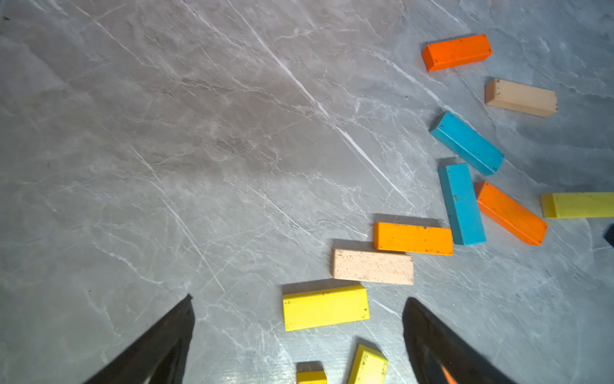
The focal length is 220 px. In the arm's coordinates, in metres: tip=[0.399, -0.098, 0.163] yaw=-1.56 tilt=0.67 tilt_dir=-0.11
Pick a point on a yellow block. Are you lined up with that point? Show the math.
Yellow block: pixel (335, 306)
Going straight down, the gripper lands at: (287, 264)
Gap right in the image ~ 0.049 m
Gap up in the image ~ -0.037 m
Image right, in the arm's axes = (cos(yaw), sin(yaw)) = (cos(-1.56), sin(-1.56)) = (0.011, -1.000)
Image up, in the arm's axes = (-sin(yaw), cos(yaw)) = (1.000, 0.011)
Move = gap right * image right + gap up * image up = 0.049 * (0.011, -1.000) + (-0.037) * (1.000, 0.011) = (-0.036, -0.049) m
New position = tip + move = (0.399, -0.098) + (-0.036, -0.049) = (0.363, -0.147) m
Distance to move = sqrt((-0.036)**2 + (-0.049)**2) = 0.061 m
Lined up (within 0.02 m)? 0.061 >= 0.02, so no
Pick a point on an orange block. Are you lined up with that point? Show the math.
Orange block: pixel (512, 216)
Going straight down, the gripper lands at: (287, 264)
Gap right in the image ~ 0.267 m
Gap up in the image ~ 0.050 m
Image right, in the arm's axes = (cos(yaw), sin(yaw)) = (cos(-1.56), sin(-1.56)) = (0.011, -1.000)
Image up, in the arm's axes = (-sin(yaw), cos(yaw)) = (1.000, 0.011)
Move = gap right * image right + gap up * image up = 0.267 * (0.011, -1.000) + 0.050 * (1.000, 0.011) = (0.053, -0.266) m
New position = tip + move = (0.399, -0.098) + (0.053, -0.266) = (0.452, -0.364) m
Distance to move = sqrt(0.053**2 + (-0.266)**2) = 0.271 m
Lined up (within 0.02 m)? 0.271 >= 0.02, so no
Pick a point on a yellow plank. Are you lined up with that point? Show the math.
Yellow plank: pixel (369, 368)
Going straight down, the gripper lands at: (287, 264)
Gap right in the image ~ 0.082 m
Gap up in the image ~ -0.092 m
Image right, in the arm's axes = (cos(yaw), sin(yaw)) = (cos(-1.56), sin(-1.56)) = (0.011, -1.000)
Image up, in the arm's axes = (-sin(yaw), cos(yaw)) = (1.000, 0.011)
Move = gap right * image right + gap up * image up = 0.082 * (0.011, -1.000) + (-0.092) * (1.000, 0.011) = (-0.091, -0.083) m
New position = tip + move = (0.399, -0.098) + (-0.091, -0.083) = (0.308, -0.181) m
Distance to move = sqrt((-0.091)**2 + (-0.083)**2) = 0.123 m
Lined up (within 0.02 m)? 0.123 >= 0.02, so no
